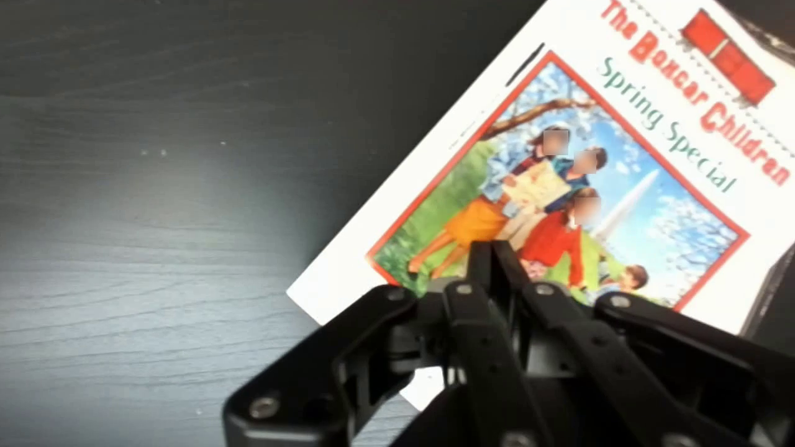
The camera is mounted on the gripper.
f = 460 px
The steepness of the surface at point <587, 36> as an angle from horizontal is 3 degrees.
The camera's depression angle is 83 degrees.
